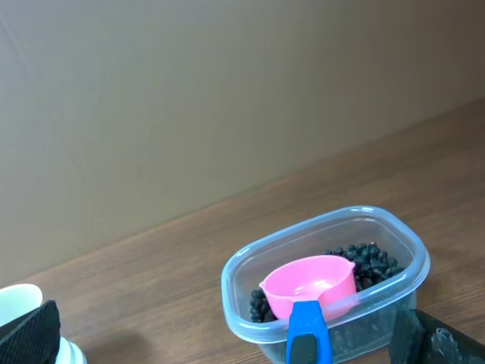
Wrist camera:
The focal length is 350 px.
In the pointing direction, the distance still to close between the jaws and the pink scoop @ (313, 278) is 16.7 cm.
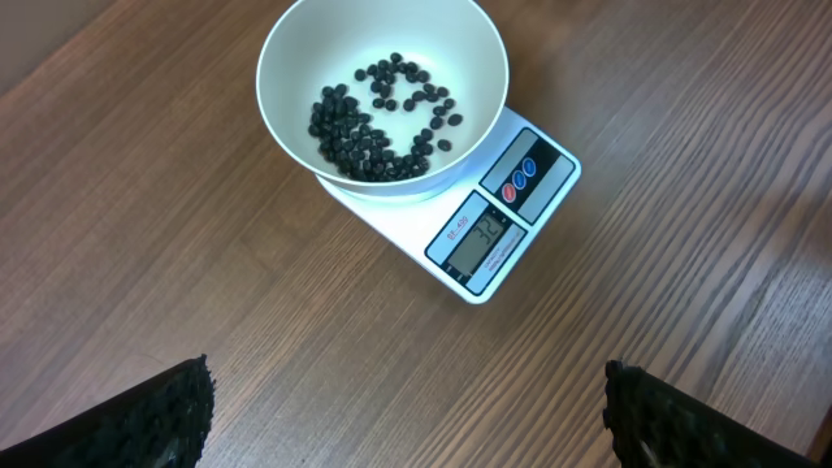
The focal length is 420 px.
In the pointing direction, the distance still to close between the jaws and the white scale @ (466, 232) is 23.1 cm.
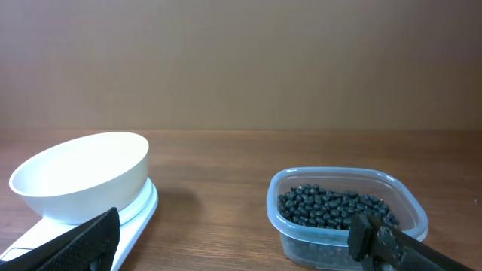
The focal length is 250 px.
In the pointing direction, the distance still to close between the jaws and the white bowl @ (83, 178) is 25.3 cm.
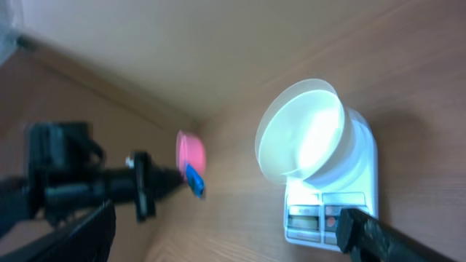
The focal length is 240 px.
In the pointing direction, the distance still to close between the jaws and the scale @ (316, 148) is 29.3 cm.
